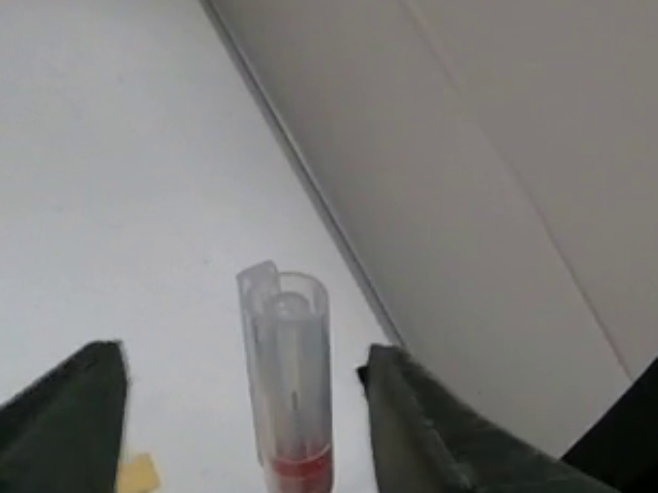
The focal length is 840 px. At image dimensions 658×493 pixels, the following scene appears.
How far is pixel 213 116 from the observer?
724 mm

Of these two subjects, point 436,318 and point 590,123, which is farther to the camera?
point 436,318

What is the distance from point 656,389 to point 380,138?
65.6 cm

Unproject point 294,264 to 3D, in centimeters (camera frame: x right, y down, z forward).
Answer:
(-3.0, 1.6, 71.2)

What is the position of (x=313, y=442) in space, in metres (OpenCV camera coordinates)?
(-0.002, 0.031, 0.130)

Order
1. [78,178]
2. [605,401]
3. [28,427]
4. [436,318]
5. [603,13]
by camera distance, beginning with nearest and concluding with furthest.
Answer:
1. [28,427]
2. [78,178]
3. [603,13]
4. [605,401]
5. [436,318]

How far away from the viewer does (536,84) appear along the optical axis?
2.474 feet

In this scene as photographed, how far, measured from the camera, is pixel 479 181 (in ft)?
2.599

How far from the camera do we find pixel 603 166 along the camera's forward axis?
0.739 meters

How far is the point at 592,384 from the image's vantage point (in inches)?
30.32

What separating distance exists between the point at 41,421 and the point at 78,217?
46.8 cm

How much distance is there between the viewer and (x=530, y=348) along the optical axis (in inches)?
31.17

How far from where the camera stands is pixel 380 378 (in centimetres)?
12.8

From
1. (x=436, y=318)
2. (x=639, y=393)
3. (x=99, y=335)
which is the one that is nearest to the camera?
(x=639, y=393)

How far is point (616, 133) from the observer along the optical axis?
2.394ft

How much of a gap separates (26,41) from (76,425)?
21.34 inches

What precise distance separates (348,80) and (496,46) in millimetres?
149

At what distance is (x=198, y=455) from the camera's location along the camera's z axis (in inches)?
20.84

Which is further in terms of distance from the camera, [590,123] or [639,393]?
[590,123]

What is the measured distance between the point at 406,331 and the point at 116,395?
2.344 feet

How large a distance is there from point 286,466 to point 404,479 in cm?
3.2

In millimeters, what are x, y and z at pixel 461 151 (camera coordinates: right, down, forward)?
(123, -88, 796)
